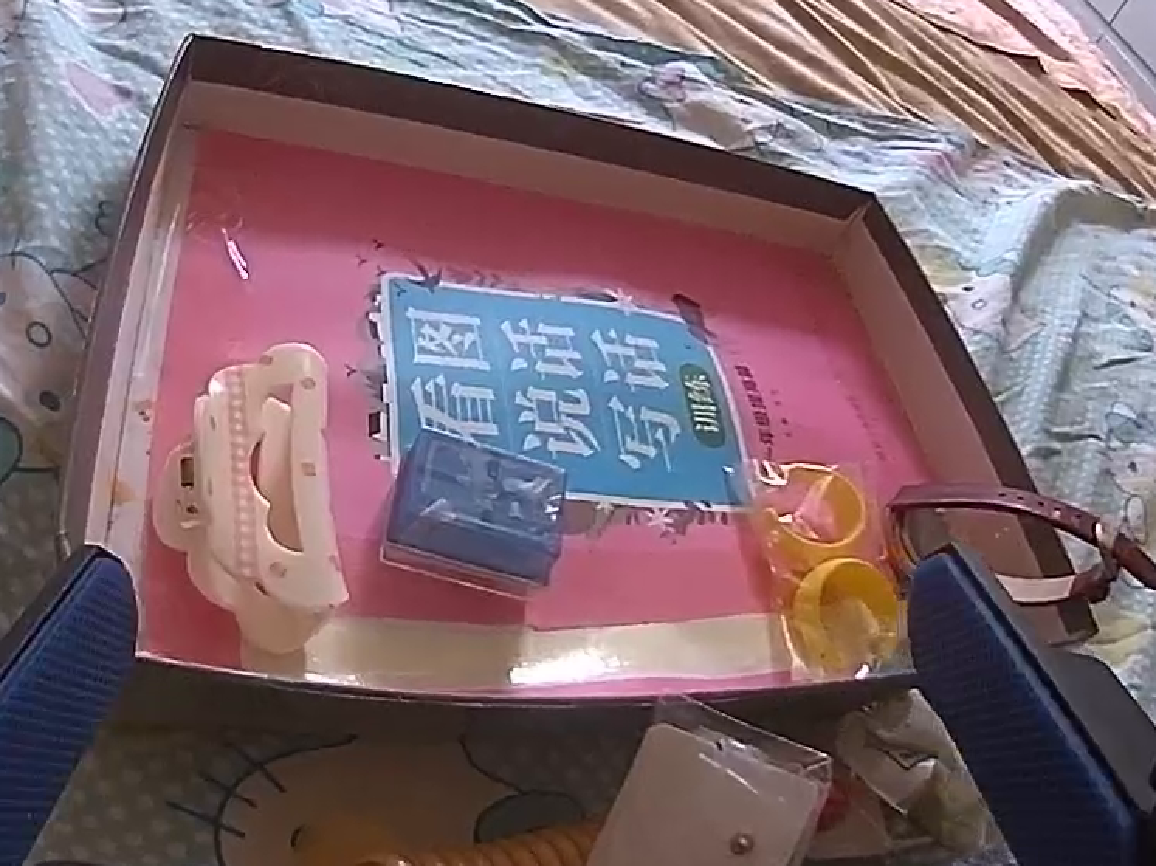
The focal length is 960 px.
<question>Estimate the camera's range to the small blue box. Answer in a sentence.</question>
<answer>The small blue box sits 22.9 centimeters from the camera.</answer>
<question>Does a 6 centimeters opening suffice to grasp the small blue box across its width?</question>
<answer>Yep.</answer>
